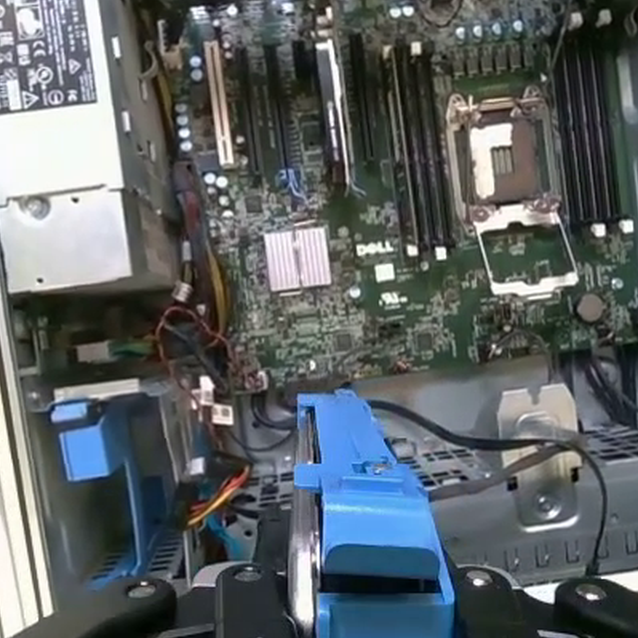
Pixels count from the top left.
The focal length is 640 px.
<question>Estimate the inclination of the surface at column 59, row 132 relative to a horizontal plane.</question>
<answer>4°</answer>
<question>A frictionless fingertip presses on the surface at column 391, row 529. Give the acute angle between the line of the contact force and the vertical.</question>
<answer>65°</answer>
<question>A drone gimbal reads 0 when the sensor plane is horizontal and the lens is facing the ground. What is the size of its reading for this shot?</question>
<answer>1°</answer>
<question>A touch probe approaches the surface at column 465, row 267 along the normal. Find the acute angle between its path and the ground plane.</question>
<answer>86°</answer>
